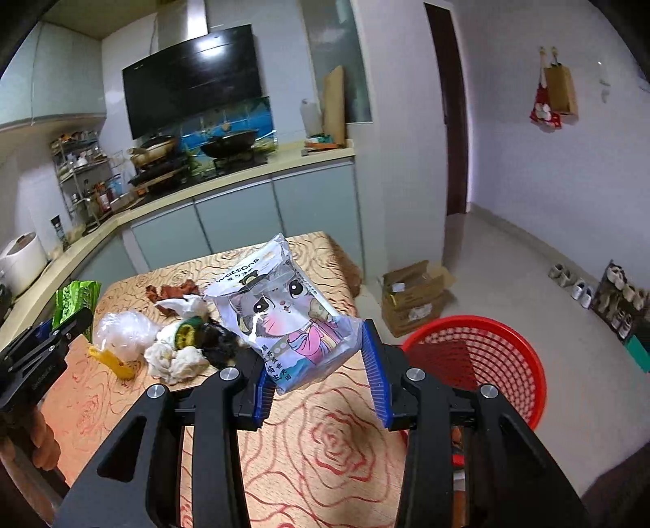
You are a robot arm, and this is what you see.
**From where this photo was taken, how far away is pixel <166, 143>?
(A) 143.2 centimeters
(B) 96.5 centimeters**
B

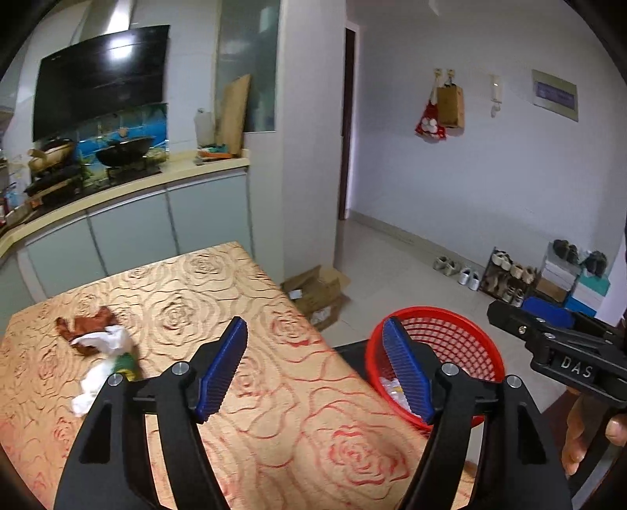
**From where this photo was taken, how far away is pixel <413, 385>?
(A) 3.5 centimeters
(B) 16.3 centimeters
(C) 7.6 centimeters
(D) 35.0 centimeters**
C

